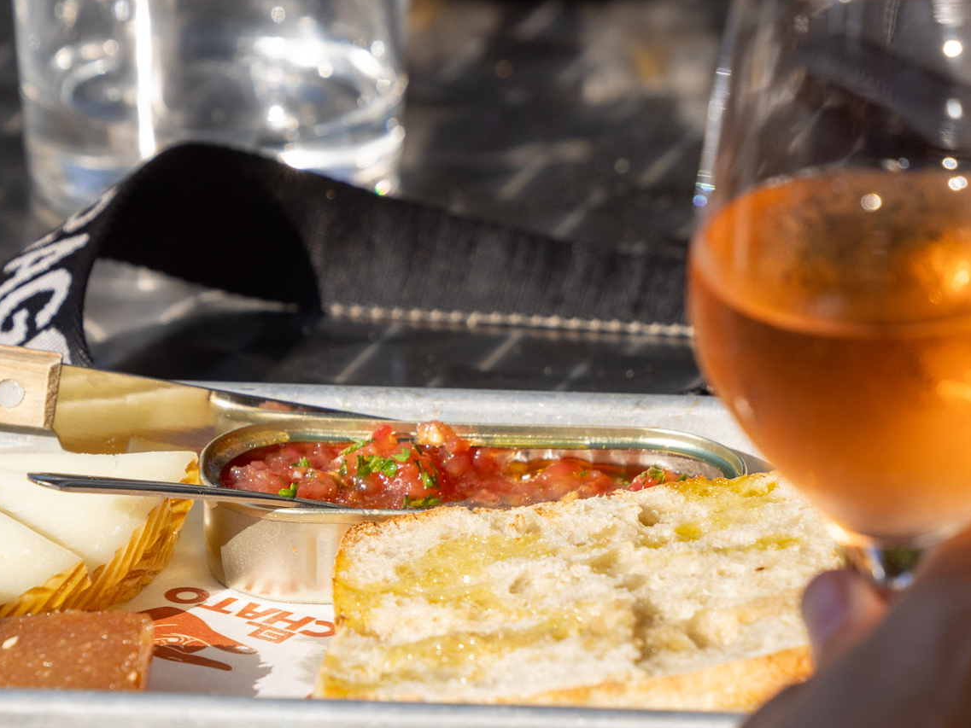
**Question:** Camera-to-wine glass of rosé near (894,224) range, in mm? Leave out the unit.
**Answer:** 614

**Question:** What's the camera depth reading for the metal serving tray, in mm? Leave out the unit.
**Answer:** 638

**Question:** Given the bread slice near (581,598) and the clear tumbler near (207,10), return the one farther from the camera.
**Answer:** clear tumbler

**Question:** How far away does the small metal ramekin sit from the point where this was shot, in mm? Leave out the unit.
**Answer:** 706

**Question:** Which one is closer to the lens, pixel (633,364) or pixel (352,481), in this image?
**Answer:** pixel (352,481)

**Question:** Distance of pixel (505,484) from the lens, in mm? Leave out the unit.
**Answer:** 727

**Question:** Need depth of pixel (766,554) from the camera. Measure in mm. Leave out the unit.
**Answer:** 684

